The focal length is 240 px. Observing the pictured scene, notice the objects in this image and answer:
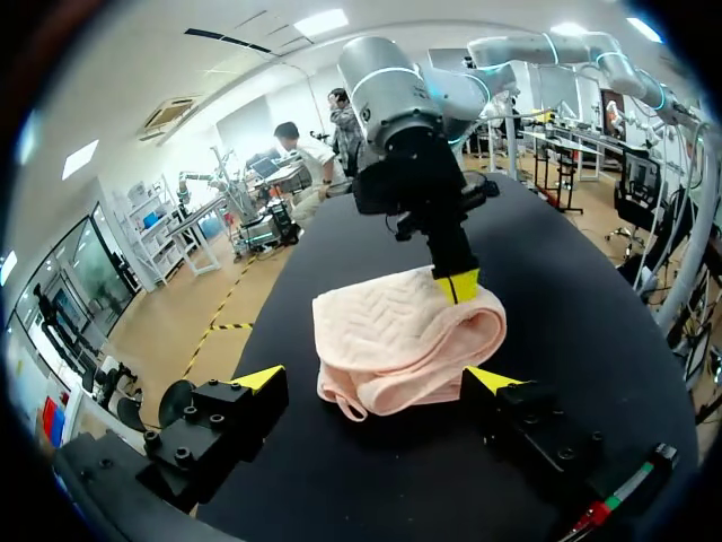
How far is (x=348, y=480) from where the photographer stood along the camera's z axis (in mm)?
173

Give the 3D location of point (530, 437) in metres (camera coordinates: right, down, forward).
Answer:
(0.042, 0.042, 0.042)

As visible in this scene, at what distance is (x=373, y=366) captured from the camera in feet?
0.73

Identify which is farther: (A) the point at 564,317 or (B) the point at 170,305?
(B) the point at 170,305

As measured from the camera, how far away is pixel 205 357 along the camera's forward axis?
1410 millimetres

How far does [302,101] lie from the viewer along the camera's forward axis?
3.56m

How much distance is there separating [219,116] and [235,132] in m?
0.56

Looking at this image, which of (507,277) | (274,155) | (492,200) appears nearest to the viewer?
(507,277)

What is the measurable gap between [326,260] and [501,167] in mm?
3473

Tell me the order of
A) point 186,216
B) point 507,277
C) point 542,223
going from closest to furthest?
1. point 507,277
2. point 542,223
3. point 186,216

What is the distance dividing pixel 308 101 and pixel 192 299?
4.05 metres

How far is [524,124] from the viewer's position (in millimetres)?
2963

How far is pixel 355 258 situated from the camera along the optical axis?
18.80 inches

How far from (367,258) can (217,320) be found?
186.8cm

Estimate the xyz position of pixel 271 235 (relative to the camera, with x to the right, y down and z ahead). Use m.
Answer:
(-1.084, -0.488, 2.411)

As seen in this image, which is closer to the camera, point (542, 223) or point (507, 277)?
point (507, 277)

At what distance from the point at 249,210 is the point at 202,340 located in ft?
5.36

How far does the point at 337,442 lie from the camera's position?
210 mm

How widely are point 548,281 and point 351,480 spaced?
380 mm

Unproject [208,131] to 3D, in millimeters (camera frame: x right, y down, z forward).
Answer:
(-3542, -3235, 3526)

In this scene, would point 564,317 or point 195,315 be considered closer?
point 564,317

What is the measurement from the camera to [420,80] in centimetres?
19.9

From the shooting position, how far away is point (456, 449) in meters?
0.18
